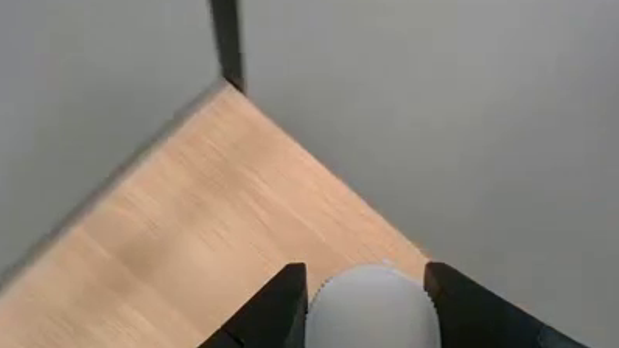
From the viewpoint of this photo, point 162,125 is 21.6 cm away.
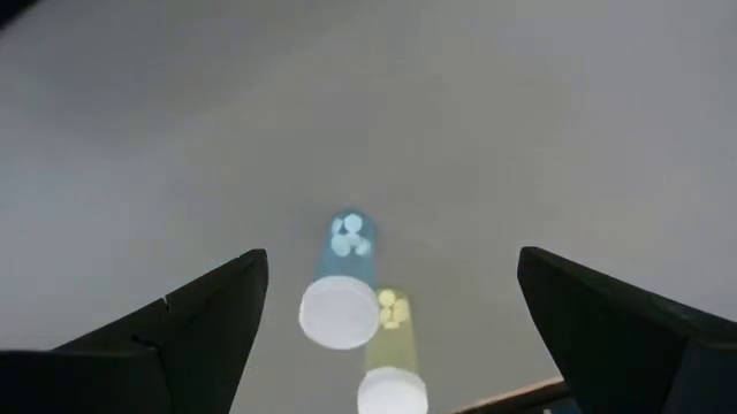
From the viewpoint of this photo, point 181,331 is 6.5 cm away.
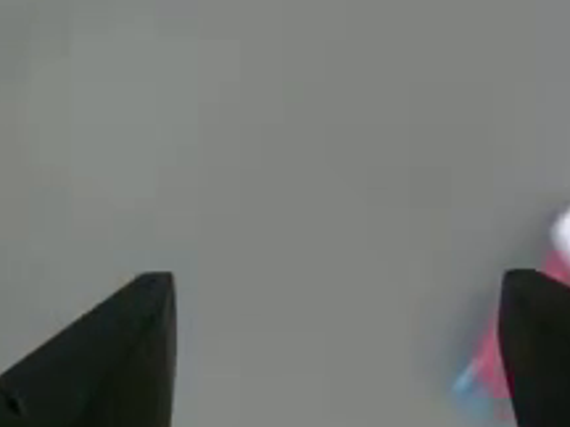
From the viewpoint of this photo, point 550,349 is 9.2 cm away.
